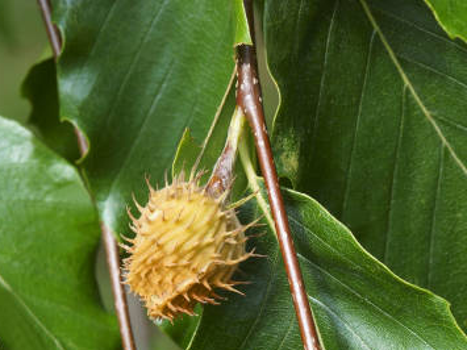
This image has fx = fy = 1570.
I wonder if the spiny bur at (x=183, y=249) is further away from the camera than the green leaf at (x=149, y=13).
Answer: no
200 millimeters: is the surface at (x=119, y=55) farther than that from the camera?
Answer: yes
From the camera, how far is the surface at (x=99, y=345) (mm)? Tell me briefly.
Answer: It's about 291 millimeters away.
